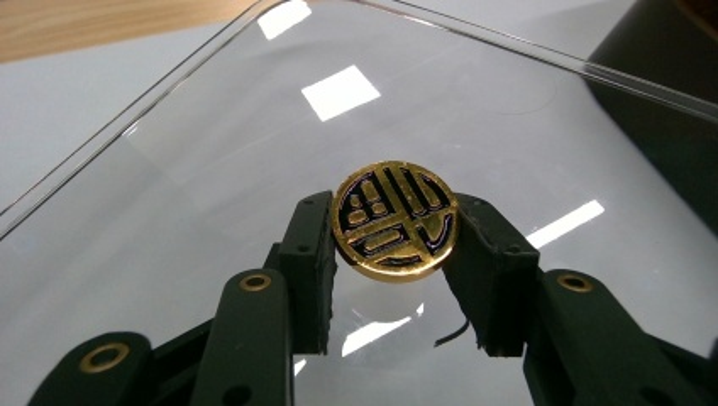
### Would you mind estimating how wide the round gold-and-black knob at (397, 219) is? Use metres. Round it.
Around 0.03 m, I'd say.

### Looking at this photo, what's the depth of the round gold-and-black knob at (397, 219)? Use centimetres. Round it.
Somewhere near 9 cm.

